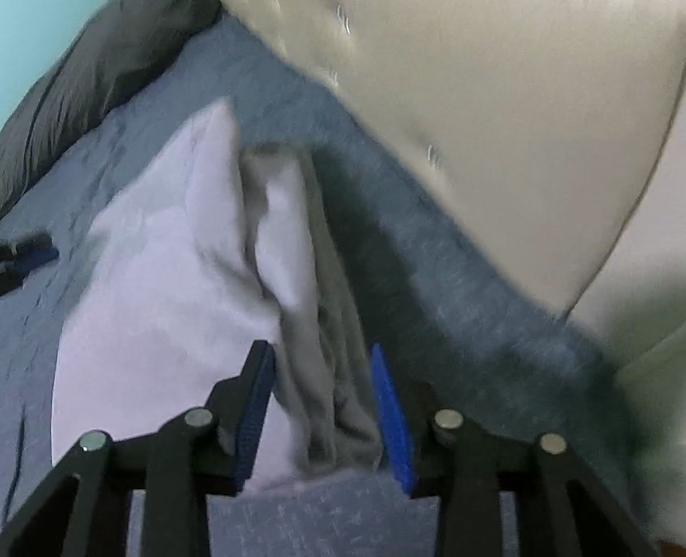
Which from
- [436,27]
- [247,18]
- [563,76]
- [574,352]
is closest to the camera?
[563,76]

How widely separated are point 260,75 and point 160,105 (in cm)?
26.3

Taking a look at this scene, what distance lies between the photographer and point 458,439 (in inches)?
2.86

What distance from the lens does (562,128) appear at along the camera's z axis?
120mm

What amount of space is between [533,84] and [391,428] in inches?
5.48

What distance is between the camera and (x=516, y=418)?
204 mm

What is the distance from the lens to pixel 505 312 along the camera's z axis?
0.240m

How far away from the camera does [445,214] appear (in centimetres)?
29.6

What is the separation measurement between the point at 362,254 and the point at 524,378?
0.535 feet

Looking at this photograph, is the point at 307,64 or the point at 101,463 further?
the point at 307,64

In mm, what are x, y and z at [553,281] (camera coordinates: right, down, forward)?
(137, 4, 206)

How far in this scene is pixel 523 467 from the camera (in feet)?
0.216

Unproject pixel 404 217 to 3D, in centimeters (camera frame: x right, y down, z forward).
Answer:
(5.4, -5.2, 30.6)

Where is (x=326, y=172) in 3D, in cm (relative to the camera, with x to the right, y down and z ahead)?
(-1.6, -10.9, 36.0)

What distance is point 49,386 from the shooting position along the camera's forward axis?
37.0 centimetres

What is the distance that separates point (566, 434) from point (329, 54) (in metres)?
0.396

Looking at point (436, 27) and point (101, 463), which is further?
point (436, 27)

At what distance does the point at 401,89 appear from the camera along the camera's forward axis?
0.236 metres

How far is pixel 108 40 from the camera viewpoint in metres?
0.590

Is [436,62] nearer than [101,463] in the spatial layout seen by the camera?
No

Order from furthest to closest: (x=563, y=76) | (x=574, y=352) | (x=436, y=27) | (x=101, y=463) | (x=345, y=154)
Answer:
1. (x=345, y=154)
2. (x=574, y=352)
3. (x=436, y=27)
4. (x=563, y=76)
5. (x=101, y=463)

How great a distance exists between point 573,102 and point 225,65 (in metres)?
0.664

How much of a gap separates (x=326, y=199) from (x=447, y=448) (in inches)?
11.63
